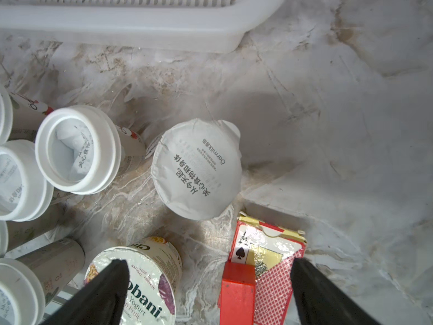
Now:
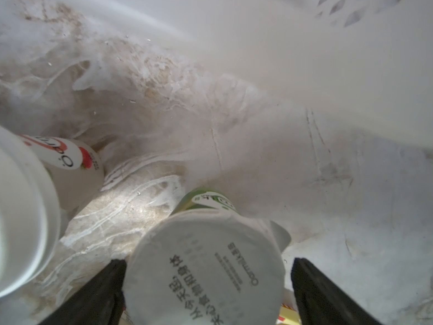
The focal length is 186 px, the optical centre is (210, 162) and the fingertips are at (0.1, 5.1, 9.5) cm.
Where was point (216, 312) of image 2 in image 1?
[205, 187]
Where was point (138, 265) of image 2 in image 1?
[158, 165]
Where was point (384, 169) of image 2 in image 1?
[346, 96]
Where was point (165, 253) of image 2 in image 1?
[171, 154]
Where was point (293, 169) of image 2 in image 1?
[268, 114]
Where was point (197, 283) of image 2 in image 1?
[191, 170]
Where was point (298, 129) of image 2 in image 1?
[264, 86]
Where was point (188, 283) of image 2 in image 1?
[186, 171]
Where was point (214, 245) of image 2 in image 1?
[195, 143]
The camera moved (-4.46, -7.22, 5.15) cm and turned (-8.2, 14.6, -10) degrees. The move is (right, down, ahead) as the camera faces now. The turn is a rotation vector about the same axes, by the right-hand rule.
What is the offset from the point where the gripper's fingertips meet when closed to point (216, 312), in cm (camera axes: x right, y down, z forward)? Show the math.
Same point in image 1: (205, 187)
Lens distortion: small
Corrected for the turn = (205, 187) rotated by (8.2, -14.6, 10) degrees = (154, 155)
Disparity in y = 155 - 312 = -157 px
Pixels from centre = 155 - 162 = -7 px
Depth = (focal length × move down - pixels from centre × move ahead) / disparity = (186 × (-7.22) - (-7) × 5.15) / (-157) = (-1342.92 - (-36.05)) / (-157) = -1306.87 / (-157) = 8.3 cm
Right of the camera ≈ 0.3 cm
Down from the camera ≈ 6.2 cm
Offset = (right, down, depth) - fingertips = (0.3, 6.2, 8.3) - (0.1, 5.1, 9.5) = (0.2, 1.1, -1.2) cm
Would closing now pinch that exact spot? yes
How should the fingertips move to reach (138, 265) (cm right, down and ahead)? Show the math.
Same point in image 1: (158, 165)
Lens distortion: small
Corrected for the turn = (158, 165) rotated by (8.2, -14.6, 10) degrees = (104, 122)
Disparity in y = 122 - 265 = -143 px
Pixels from centre = 122 - 162 = -40 px
Depth = (focal length × move down - pixels from centre × move ahead) / disparity = (186 × (-7.22) - (-40) × 5.15) / (-143) = (-1342.92 - (-206)) / (-143) = -1136.92 / (-143) = 8.0 cm
Right of the camera ≈ -3.1 cm
Down from the camera ≈ 4.2 cm
Offset = (right, down, depth) - fingertips = (-3.1, 4.2, 8.0) - (0.1, 5.1, 9.5) = (-3.2, -0.9, -1.5) cm
Would closing now pinch that exact spot? maybe
